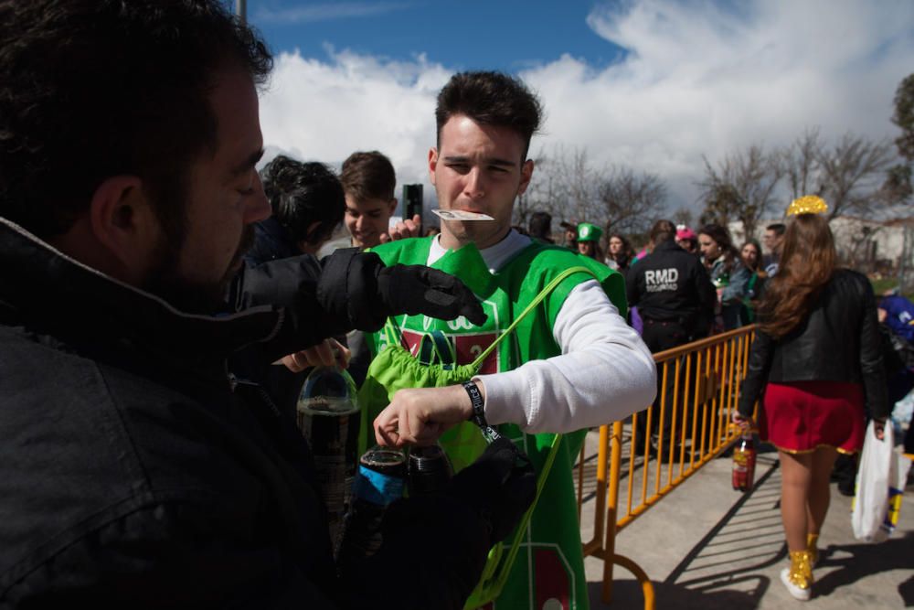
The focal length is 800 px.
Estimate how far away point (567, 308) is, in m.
1.680
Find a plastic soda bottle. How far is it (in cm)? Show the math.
Position in the image: (331, 438)
Edges: (325, 367), (334, 551)
Apparent size = sqrt((334 - 325)**2 + (551 - 367)**2) = 184 px
True size ~ 35.5 cm
Depth = focal length * true size / apparent size = 800 * 35.5 / 184 = 154.3 cm
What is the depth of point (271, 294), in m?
1.499
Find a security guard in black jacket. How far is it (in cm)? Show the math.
Position in the image: (669, 303)
Edges: (667, 445), (671, 222)
Apparent size = sqrt((671 - 667)**2 + (445 - 222)**2) = 223 px
True size ~ 137.5 cm
Depth = focal length * true size / apparent size = 800 * 137.5 / 223 = 493.3 cm
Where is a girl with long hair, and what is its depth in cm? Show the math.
Position in the image: (813, 379)
Edges: (804, 598), (818, 197)
Apparent size = sqrt((818 - 804)**2 + (598 - 197)**2) = 401 px
True size ~ 163.4 cm
Depth = focal length * true size / apparent size = 800 * 163.4 / 401 = 326.0 cm
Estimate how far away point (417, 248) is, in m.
1.971
